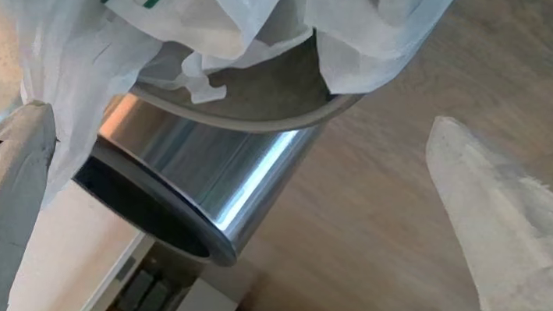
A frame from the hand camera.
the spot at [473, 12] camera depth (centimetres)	50.5
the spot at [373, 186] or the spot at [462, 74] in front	spot at [462, 74]
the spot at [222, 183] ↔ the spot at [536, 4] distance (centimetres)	31.8
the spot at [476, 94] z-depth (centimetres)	59.1
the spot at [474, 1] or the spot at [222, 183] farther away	spot at [474, 1]
